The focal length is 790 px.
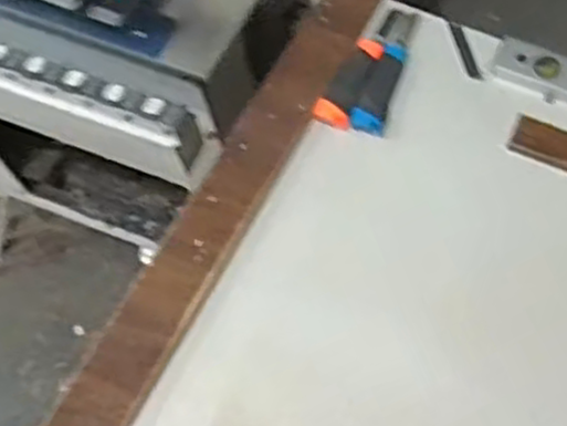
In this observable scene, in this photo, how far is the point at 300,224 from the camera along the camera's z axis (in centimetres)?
85.1

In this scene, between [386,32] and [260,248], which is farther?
[386,32]

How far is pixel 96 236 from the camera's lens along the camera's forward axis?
177.3cm

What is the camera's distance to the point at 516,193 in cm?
88.3

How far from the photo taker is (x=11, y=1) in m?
0.984

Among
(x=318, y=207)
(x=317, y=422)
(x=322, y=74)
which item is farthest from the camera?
(x=322, y=74)

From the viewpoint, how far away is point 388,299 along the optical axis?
2.683 feet

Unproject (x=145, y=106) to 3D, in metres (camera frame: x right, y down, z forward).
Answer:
(-0.145, -0.116, 0.888)

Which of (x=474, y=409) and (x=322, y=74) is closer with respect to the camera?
(x=474, y=409)

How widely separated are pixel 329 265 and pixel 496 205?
0.208 metres

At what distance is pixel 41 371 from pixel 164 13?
36.44 inches

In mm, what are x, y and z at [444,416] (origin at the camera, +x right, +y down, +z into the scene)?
(161, 202, 778)

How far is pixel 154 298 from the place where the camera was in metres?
0.841

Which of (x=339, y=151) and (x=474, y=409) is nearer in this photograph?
(x=474, y=409)

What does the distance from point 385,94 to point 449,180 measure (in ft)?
0.439

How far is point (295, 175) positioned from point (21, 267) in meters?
1.086

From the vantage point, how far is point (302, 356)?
31.51 inches

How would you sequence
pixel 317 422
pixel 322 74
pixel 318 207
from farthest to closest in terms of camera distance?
pixel 322 74 > pixel 318 207 > pixel 317 422

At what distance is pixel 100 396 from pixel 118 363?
0.112 ft

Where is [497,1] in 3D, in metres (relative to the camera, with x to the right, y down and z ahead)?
(0.593, -0.585, 2.095)

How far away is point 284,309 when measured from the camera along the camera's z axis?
2.677ft

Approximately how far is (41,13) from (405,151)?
0.466m

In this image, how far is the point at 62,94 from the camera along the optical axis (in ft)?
3.018
